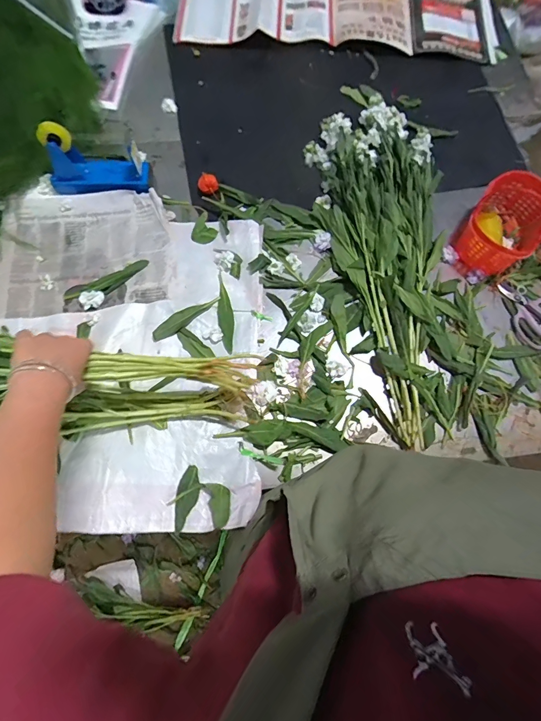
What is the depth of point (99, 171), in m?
0.695
